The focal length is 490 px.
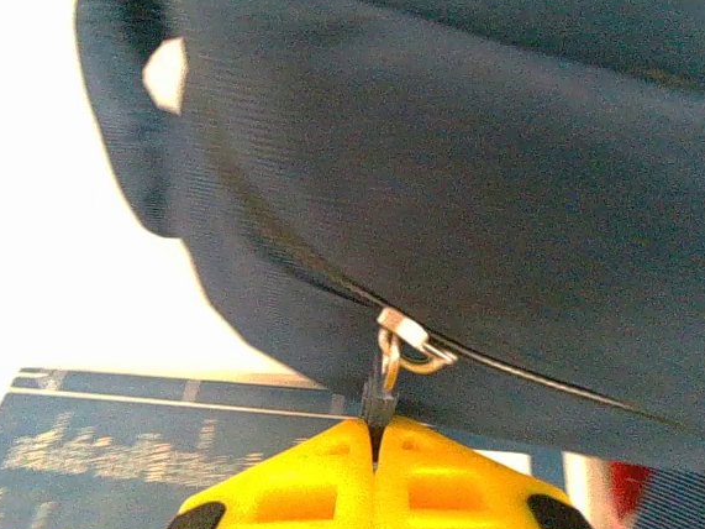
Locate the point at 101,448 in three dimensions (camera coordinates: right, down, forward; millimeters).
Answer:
(-79, 58, 154)

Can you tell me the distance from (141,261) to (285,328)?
0.12 metres

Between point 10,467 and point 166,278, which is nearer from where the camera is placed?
point 10,467

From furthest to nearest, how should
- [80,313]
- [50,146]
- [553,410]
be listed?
[50,146]
[80,313]
[553,410]

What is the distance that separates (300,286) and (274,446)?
0.248 feet

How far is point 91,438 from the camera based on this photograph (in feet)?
0.51

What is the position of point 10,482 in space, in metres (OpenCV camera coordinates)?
(-0.105, 0.067, 0.151)

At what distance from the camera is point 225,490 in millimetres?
68

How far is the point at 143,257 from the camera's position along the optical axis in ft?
0.65

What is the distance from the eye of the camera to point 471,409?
10.4 centimetres

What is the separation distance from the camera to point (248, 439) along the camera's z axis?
0.15m

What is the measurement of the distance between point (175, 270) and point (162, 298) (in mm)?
13

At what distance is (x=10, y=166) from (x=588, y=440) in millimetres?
270

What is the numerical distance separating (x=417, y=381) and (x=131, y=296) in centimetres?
13.3

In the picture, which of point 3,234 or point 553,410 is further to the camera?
point 3,234

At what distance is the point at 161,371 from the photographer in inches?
6.71

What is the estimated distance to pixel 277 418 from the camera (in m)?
0.15

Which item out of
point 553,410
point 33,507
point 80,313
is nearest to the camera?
point 553,410

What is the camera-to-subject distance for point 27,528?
0.470 feet

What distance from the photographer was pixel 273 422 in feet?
0.50

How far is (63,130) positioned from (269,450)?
20.1 centimetres

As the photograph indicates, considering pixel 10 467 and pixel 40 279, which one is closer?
pixel 10 467

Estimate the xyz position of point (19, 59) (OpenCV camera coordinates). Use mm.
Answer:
(-194, -119, 287)
